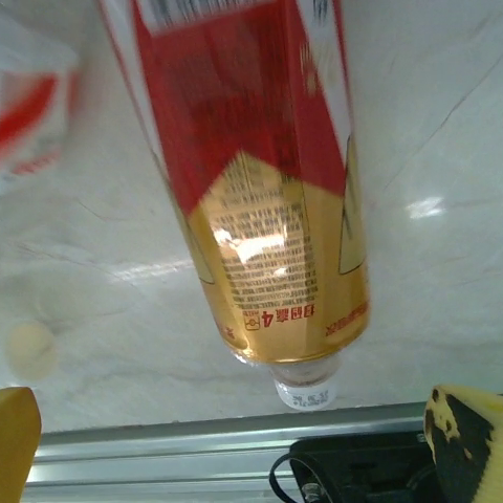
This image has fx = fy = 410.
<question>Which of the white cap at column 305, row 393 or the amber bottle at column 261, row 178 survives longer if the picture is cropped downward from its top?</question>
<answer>the white cap</answer>
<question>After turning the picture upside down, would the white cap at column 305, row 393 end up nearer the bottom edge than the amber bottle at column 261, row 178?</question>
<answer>no</answer>
